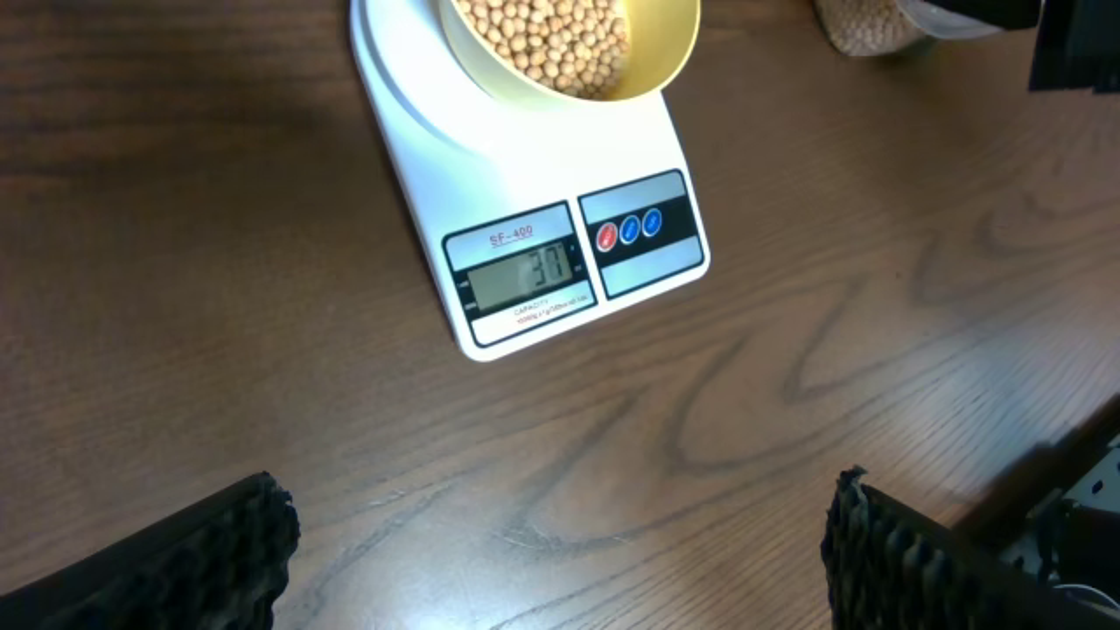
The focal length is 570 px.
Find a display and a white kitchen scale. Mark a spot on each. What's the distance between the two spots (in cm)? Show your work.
Display: pixel (508, 280), depth ≈ 27.3 cm
White kitchen scale: pixel (550, 195), depth ≈ 28.3 cm
Gap in the image plane ≈ 4.7 cm
Depth gap = 28.3 - 27.3 = 1.0 cm
Total distance = sqrt(gap in the image plane^2 + depth gap^2) = sqrt(4.7^2 + 1.0^2) = 4.8 cm
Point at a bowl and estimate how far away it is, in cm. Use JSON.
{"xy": [658, 42], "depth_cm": 26.6}
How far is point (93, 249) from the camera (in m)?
0.227
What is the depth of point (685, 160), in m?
0.344
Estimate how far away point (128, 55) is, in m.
0.239
